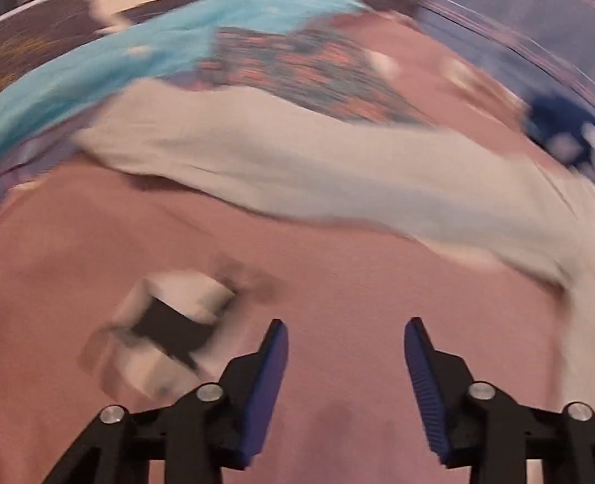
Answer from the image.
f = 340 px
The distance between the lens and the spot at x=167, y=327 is 16.0 cm.
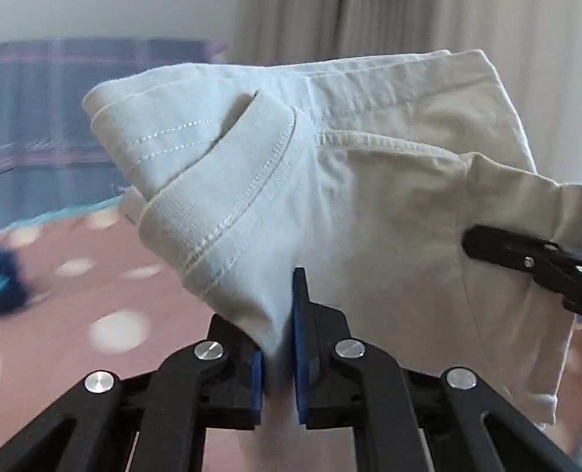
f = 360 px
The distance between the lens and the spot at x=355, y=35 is 111.7 cm.
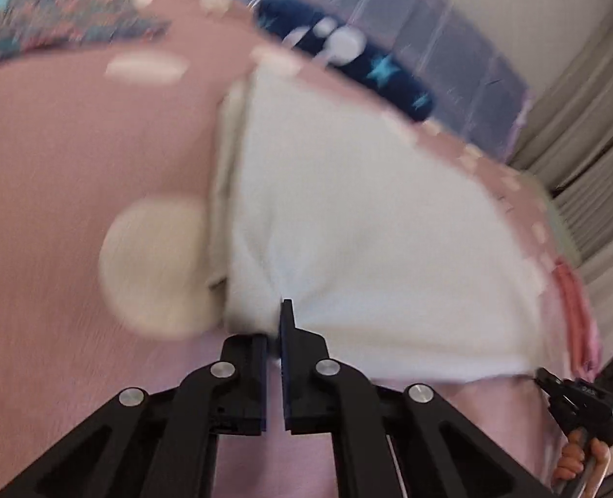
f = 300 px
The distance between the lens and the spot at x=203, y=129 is 18.6 cm.
